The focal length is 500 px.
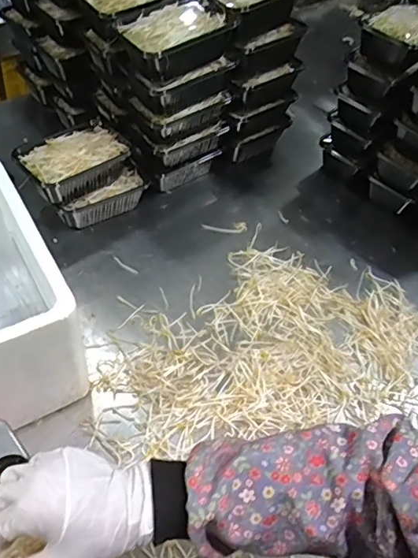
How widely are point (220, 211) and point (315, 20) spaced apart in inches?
41.68

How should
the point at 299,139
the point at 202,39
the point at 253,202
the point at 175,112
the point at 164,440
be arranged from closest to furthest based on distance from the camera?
the point at 164,440 → the point at 202,39 → the point at 175,112 → the point at 253,202 → the point at 299,139

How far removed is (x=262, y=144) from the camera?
109.9 centimetres

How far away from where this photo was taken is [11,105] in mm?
1134

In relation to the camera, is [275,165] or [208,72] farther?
[275,165]

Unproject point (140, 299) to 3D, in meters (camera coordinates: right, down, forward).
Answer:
(-0.112, 0.033, 0.821)

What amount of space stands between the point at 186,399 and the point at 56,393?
0.177 metres

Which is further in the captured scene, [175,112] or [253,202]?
[253,202]

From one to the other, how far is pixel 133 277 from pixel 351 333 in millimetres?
374

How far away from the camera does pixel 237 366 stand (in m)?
0.755

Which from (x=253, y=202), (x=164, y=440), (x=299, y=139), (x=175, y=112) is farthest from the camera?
(x=299, y=139)

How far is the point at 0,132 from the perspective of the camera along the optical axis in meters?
1.069

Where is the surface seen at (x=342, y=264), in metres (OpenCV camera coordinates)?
(0.244, -0.027, 0.918)

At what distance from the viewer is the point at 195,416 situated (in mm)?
695

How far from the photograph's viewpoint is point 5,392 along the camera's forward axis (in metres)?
0.590

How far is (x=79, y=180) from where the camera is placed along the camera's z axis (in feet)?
2.740

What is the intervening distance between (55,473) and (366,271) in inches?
26.91

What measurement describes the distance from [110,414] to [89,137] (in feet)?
1.555

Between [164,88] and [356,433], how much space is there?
0.617m

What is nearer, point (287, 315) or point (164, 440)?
point (164, 440)

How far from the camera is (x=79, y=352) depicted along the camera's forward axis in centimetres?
62.6

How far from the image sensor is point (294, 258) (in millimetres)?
912

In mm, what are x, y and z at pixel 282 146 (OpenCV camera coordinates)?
(167, -298, 1134)
